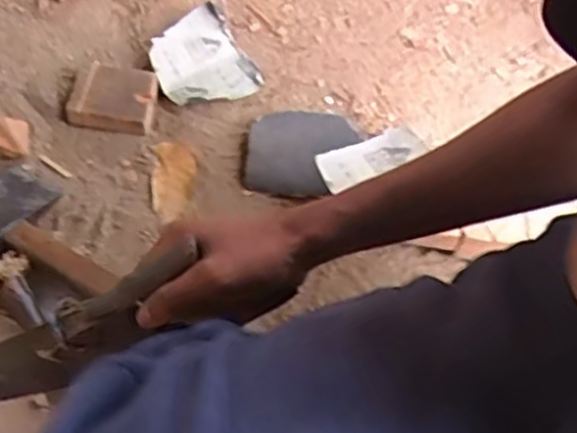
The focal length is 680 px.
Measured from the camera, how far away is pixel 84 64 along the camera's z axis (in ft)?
2.600

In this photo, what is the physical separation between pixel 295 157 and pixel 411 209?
324 millimetres

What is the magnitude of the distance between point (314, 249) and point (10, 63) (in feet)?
1.752

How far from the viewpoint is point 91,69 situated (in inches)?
30.29

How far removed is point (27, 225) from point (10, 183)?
6.7 centimetres

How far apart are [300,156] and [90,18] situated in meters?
0.328

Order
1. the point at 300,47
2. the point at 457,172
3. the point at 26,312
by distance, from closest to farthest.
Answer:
1. the point at 457,172
2. the point at 26,312
3. the point at 300,47

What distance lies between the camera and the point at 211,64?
818 mm

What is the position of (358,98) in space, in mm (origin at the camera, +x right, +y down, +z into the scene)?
(74, -132, 805)

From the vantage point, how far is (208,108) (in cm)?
78.9

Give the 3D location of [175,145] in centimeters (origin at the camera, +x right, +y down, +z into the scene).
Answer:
(-12.6, -7.8, 74.8)

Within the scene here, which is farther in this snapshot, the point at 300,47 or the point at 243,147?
the point at 300,47

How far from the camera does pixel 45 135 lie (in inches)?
30.81

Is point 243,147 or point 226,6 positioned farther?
point 226,6

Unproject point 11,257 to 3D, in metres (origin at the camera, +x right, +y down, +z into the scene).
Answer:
(-0.276, 0.040, 0.645)

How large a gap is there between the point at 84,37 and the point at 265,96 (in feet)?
0.777

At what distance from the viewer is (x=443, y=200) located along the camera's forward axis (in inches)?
17.82

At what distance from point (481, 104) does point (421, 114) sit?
66mm

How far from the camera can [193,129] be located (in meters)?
0.771

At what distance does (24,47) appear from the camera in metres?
0.798

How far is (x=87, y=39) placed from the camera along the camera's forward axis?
32.48 inches

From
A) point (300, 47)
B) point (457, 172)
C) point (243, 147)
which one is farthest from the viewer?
point (300, 47)

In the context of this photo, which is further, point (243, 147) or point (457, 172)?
point (243, 147)
